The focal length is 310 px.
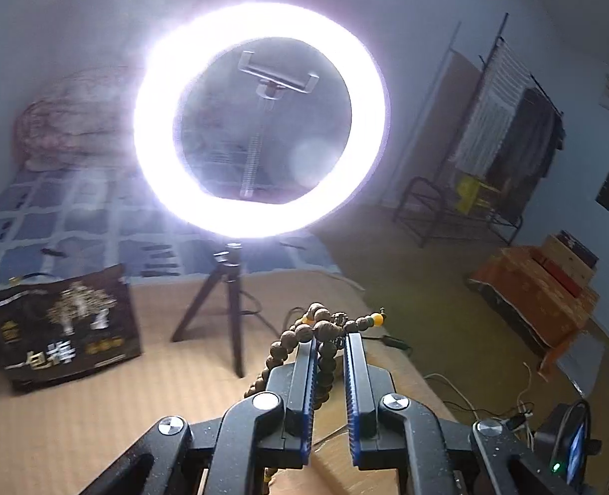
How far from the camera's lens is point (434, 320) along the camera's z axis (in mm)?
1255

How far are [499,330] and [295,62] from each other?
5.253 ft

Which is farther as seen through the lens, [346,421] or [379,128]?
[346,421]

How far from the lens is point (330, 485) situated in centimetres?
29.8

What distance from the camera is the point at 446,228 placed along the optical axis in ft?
7.799

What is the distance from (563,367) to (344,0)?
239.8 cm

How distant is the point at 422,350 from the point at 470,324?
427mm

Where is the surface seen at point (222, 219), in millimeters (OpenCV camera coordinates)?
(-93, -32, 340)

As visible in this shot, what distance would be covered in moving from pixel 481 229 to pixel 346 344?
321.3 cm

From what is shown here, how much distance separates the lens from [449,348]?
111.9cm

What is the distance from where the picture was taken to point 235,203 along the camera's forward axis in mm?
335

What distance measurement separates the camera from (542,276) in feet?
4.452

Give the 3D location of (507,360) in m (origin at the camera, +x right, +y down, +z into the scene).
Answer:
(0.941, 0.520, 1.134)

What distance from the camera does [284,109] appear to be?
1.554 m

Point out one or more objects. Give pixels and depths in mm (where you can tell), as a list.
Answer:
- black tripod (235,309): 412 mm
- lit ring light (260,120)

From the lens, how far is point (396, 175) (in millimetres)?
2198

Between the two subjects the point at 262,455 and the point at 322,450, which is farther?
the point at 322,450

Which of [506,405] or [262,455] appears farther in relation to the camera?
[506,405]
